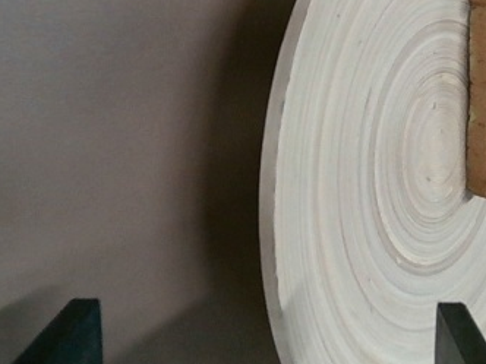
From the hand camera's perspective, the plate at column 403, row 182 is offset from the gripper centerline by 0.5 inches up.
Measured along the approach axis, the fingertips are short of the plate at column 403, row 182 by 4.2 inches.
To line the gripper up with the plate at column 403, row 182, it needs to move 2.2 inches to the right.
